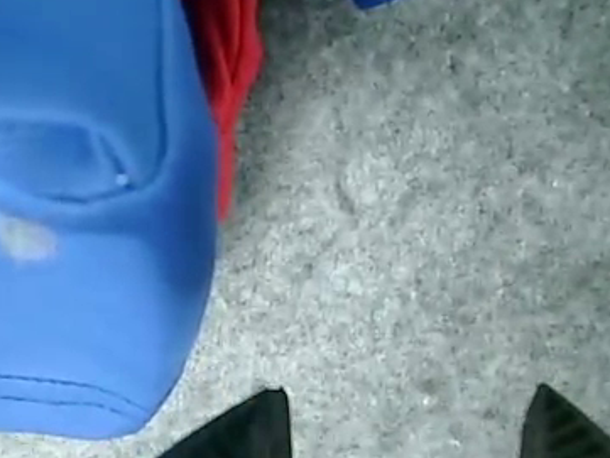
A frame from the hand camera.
Query: What's the depth of the point at [475, 398] in this frame? Roughly is fine.
Result: Approximately 0.21 metres.
Query: What depth would a depth sensor at the camera report for the point at [588, 382]? Roughly is fine.
Result: The point at [588, 382] sits about 0.21 metres away.
Query: The point at [230, 291] — depth? Roughly is fine.
Result: Approximately 0.21 metres.
Query: Could you work out the distance between the point at [296, 164] and the point at [475, 398]? Roughly is fine.
Result: Looks like 0.08 metres.
Query: Which one's further back, the point at [190, 78] or the point at [296, 164]?
Result: I'd go with the point at [296, 164].
